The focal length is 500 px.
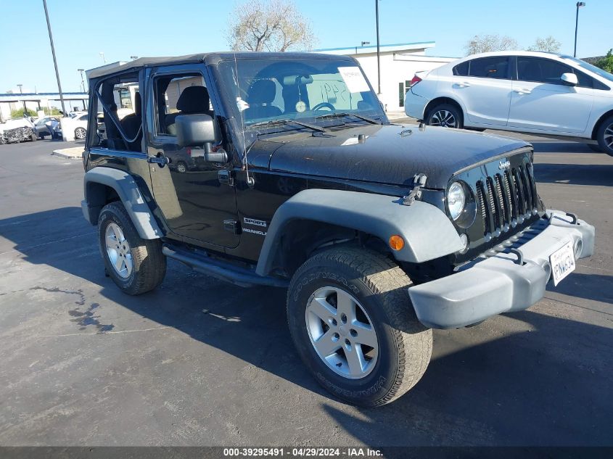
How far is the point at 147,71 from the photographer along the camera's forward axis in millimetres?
4035

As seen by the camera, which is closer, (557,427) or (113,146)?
(557,427)

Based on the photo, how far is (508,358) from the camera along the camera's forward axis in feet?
10.9

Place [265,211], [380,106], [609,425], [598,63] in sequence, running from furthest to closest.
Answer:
[598,63] > [380,106] > [265,211] > [609,425]

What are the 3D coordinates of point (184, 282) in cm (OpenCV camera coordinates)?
(-126, 55, 514)

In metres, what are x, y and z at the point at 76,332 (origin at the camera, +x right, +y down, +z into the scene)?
(-1.93, 0.86, 4.18)

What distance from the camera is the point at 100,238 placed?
505 cm

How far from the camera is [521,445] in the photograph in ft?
8.29

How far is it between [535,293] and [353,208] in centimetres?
102

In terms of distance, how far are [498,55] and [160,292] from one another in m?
7.20

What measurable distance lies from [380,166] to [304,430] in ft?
5.01

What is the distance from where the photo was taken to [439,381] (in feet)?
10.2

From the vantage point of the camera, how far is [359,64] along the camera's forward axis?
4.45 metres

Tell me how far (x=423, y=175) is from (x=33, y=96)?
2875 inches

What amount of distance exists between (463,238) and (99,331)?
3.08 metres

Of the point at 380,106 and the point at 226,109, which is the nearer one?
the point at 226,109

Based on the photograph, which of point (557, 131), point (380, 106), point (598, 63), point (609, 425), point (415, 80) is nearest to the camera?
point (609, 425)

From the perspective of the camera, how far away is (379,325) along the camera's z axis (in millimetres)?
2609

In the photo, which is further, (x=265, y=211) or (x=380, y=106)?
(x=380, y=106)

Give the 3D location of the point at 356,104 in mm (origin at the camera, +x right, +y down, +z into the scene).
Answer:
(418, -1042, 4156)

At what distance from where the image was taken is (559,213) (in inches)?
140

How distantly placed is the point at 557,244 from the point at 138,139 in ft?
11.1

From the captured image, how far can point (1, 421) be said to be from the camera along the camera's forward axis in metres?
3.02
